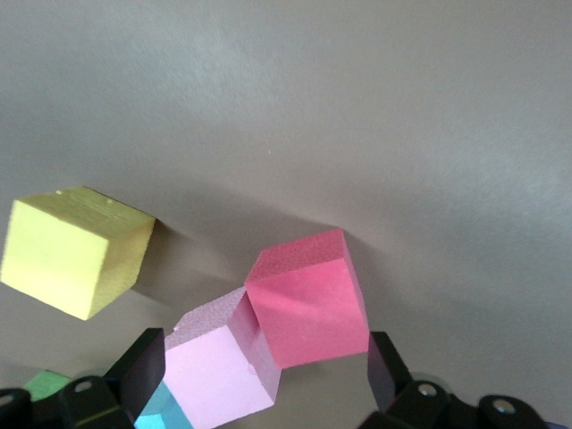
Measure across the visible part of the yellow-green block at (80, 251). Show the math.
True size ≈ 9.0 cm
Opposite edges: (9, 221), (138, 276)
Apparent size = √((138 − 9)² + (276 − 221)²) = 140 px
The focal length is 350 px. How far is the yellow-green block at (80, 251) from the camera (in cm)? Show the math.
Distance from the camera = focal length × true size / apparent size = 350 × 9.0 / 140 = 22.5 cm
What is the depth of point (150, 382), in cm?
13.6
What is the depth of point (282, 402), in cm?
28.5
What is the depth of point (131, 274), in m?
0.26
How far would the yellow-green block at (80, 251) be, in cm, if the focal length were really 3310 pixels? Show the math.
Distance from the camera = focal length × true size / apparent size = 3310 × 9.0 / 140 = 212.8 cm
